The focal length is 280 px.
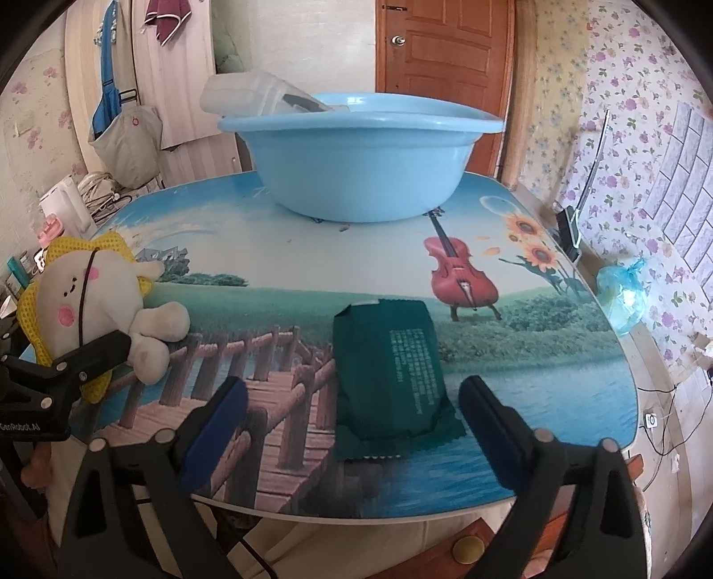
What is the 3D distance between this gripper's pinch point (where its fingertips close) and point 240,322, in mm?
71

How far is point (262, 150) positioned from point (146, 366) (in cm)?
15.5

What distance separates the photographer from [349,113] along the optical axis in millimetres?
116

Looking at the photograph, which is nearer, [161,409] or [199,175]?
[161,409]

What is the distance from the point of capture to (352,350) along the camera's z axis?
133mm

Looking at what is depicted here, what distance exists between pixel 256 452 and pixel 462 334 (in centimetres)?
11.8

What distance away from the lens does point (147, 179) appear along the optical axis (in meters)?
0.71

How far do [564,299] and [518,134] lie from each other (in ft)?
5.81

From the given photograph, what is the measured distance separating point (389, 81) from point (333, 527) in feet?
5.74

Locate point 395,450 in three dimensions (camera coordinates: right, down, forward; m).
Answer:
(0.017, 0.061, 0.098)

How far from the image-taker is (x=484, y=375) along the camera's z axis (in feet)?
0.39

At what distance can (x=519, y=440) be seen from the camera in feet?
0.20

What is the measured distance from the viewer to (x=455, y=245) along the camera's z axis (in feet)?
0.64

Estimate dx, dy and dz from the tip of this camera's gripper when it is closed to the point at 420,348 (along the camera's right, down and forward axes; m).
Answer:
(0.033, -0.012, 0.003)

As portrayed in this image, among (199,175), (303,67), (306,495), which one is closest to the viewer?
(306,495)

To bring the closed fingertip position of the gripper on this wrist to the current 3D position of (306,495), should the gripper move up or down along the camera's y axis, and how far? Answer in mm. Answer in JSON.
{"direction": "down", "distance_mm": 39}

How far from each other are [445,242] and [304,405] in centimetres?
15.4

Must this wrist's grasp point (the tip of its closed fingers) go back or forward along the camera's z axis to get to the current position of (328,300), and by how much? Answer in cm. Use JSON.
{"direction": "forward", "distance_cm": 2.7}

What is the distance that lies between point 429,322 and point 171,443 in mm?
130

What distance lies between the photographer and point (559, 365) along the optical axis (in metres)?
0.12

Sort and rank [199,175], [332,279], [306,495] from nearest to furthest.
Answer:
1. [306,495]
2. [332,279]
3. [199,175]

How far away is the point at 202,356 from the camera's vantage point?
0.425 ft

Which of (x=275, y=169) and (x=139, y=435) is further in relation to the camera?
(x=275, y=169)

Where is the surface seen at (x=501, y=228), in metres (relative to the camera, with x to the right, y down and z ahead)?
(0.136, -0.066, 0.217)

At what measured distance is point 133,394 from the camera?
109mm

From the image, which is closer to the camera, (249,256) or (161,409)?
(161,409)

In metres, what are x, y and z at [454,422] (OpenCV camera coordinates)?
(0.044, 0.053, 0.105)
